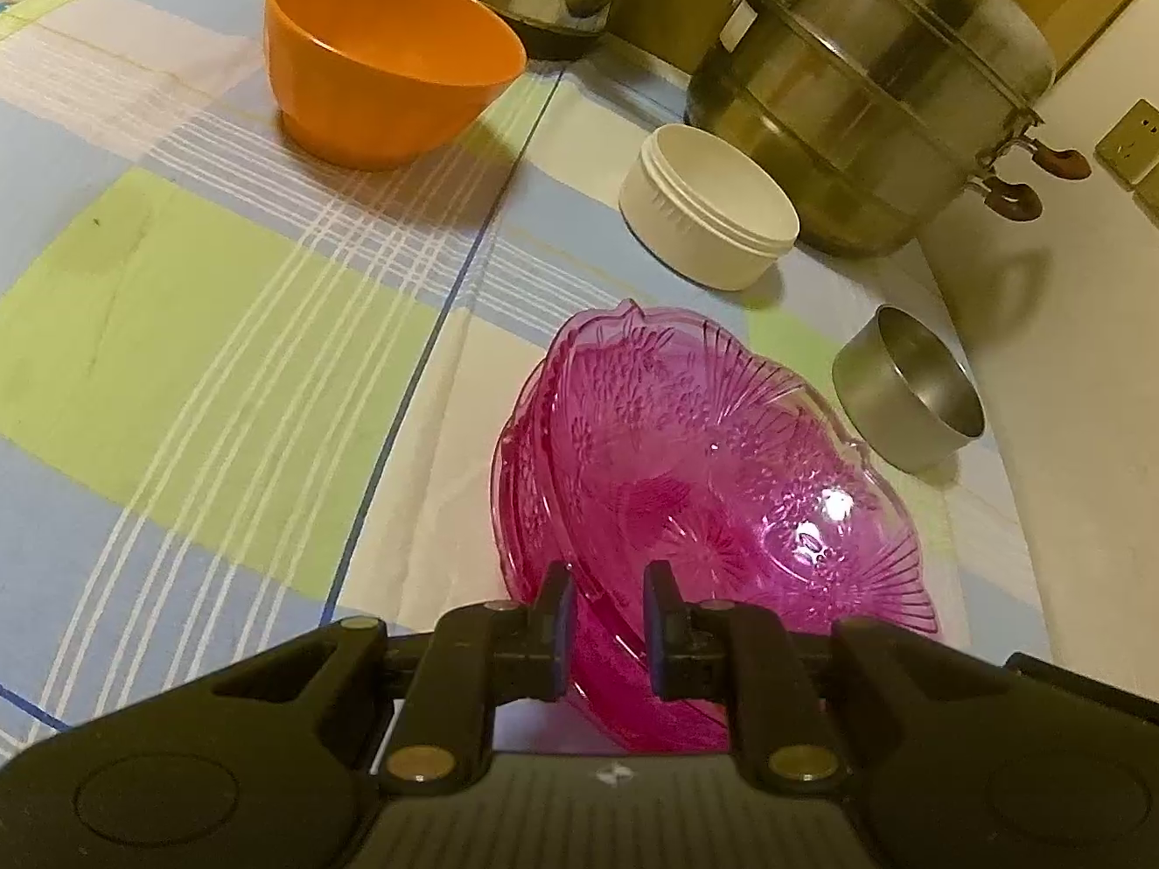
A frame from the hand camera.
The width across the white round container works out to 4.1 inches.
Measured from the camera, the white round container is 14.2 inches away.
Measured from the camera, the orange bowl is 9.9 inches away.
